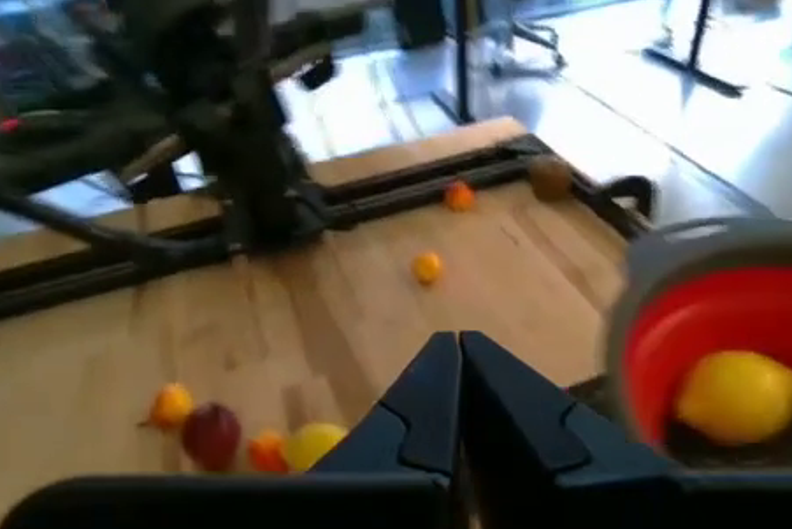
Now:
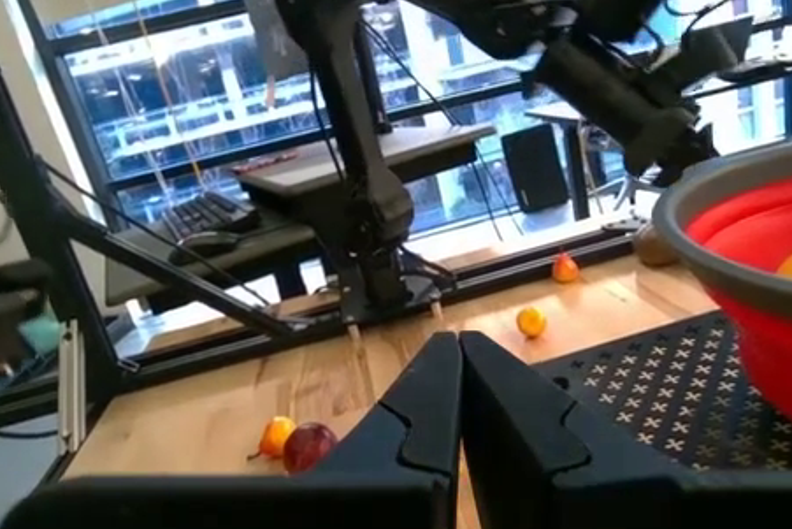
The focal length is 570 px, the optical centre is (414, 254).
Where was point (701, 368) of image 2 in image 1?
hidden
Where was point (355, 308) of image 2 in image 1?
[240, 233]
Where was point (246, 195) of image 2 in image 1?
[89, 43]
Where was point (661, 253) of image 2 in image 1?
[555, 191]
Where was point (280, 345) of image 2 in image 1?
[153, 272]
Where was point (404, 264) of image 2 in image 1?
[293, 185]
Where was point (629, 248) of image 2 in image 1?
[522, 174]
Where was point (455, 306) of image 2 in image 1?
[347, 234]
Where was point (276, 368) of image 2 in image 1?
[152, 303]
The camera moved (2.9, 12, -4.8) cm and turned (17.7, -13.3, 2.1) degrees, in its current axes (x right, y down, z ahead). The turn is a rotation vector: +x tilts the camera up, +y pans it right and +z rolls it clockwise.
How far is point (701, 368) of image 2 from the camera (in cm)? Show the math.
Same point in image 1: hidden, so can't triangulate
Depth by eye ≈ 26.0 cm
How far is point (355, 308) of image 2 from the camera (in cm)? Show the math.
Same point in image 1: (240, 233)
Lens distortion: small
Corrected for the turn = (240, 233) rotated by (-17.7, 13.3, -2.1) degrees = (377, 415)
Shift in y = 415 - 308 = 107 px
Pixels from centre = 415 - 254 = 161 px
Depth = (focal length × move down - pixels from centre × move ahead) / shift = (570 × 12 - 161 × (-4.8)) / 107 = (6840 - (-772.8)) / 107 = 7612.8 / 107 = 71.1 cm
